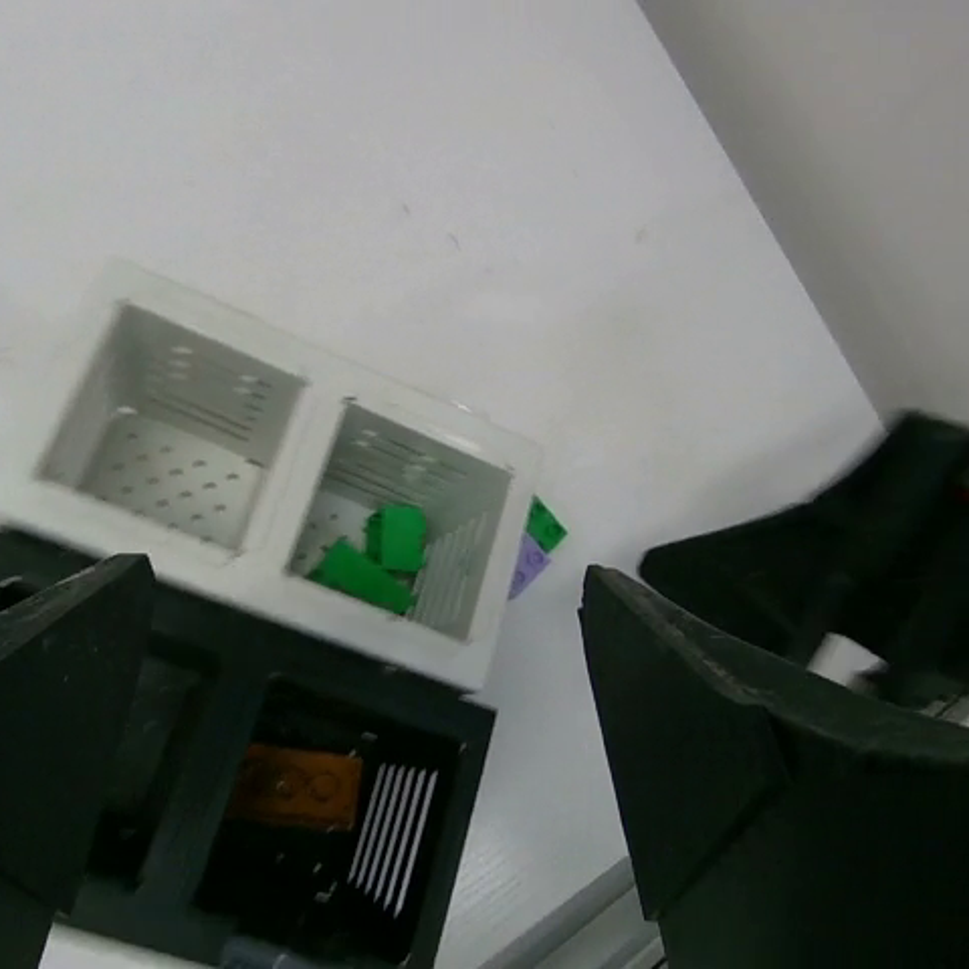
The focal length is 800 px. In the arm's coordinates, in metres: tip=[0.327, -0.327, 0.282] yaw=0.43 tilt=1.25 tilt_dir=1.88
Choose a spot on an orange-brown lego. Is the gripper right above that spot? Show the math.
Orange-brown lego: at (297, 784)
Spot straight below the gripper: (243, 665)
Offset right in the image ≈ 0.042 m
Offset up in the image ≈ -0.039 m
Image right, in the arm's axes = (cos(yaw), sin(yaw)) = (cos(0.43), sin(0.43)) = (0.909, 0.417)
Image up, in the arm's axes = (-sin(yaw), cos(yaw)) = (-0.417, 0.909)
Move = offset right · image right + offset up · image up = 0.042 · (0.909, 0.417) + (-0.039) · (-0.417, 0.909) = (0.054, -0.018) m
New position = tip + move = (0.327, -0.327) + (0.054, -0.018) = (0.381, -0.345) m
Length of the move = √(0.054² + (-0.018)²) = 0.057 m
Lined up (within 0.02 m)? 0.057 ≥ 0.02, so no
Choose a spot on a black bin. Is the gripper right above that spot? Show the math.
Black bin: at (461, 751)
Spot straight below the gripper: (243, 665)
Offset right in the image ≈ 0.079 m
Offset up in the image ≈ -0.027 m
Image right, in the arm's axes = (cos(yaw), sin(yaw)) = (cos(0.43), sin(0.43)) = (0.909, 0.417)
Image up, in the arm's axes = (-sin(yaw), cos(yaw)) = (-0.417, 0.909)
Move = offset right · image right + offset up · image up = 0.079 · (0.909, 0.417) + (-0.027) · (-0.417, 0.909) = (0.083, 0.008) m
New position = tip + move = (0.327, -0.327) + (0.083, 0.008) = (0.410, -0.319) m
Length of the move = √(0.083² + 0.008²) = 0.083 m
Lined up (within 0.02 m)? 0.083 ≥ 0.02, so no
